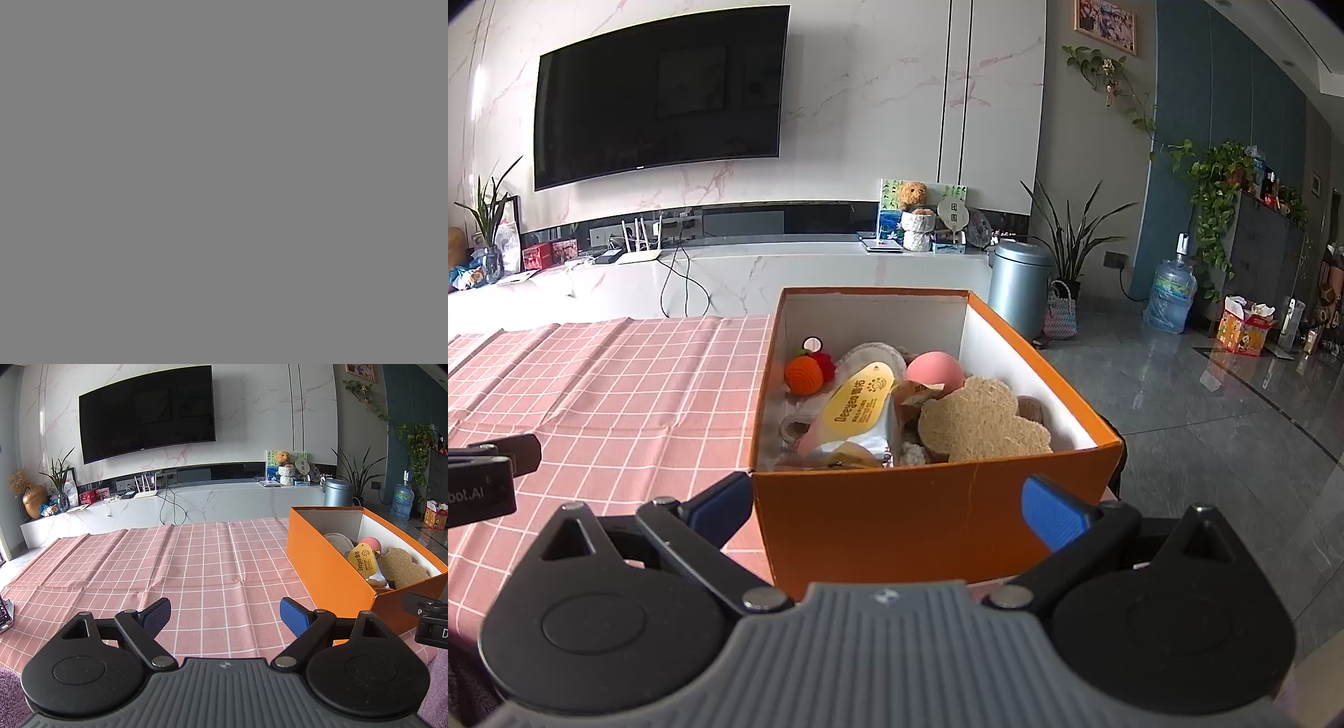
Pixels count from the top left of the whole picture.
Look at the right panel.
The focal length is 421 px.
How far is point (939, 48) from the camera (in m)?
1.419
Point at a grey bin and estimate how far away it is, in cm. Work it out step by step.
Location: (1019, 286)
Opposite edges: (989, 286), (1048, 295)
Span in pixels = √((1048 − 989)² + (295 − 286)²) = 60 px
Actual span ≈ 23.5 cm
Depth = focal length × actual span ÷ span in pixels = 421 × 23.5 ÷ 60 = 164.9 cm
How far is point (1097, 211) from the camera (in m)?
1.925
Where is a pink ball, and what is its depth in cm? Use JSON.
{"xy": [934, 371], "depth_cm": 34.8}
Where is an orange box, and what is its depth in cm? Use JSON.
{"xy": [930, 521], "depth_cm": 21.7}
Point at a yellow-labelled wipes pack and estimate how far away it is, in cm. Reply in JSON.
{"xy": [859, 407], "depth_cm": 28.8}
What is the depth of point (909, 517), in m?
0.213
